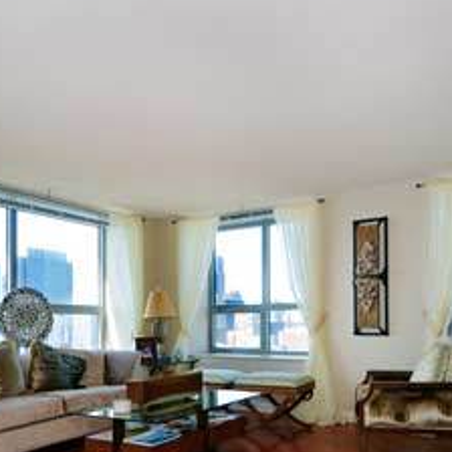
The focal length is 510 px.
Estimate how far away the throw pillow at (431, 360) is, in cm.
395.3
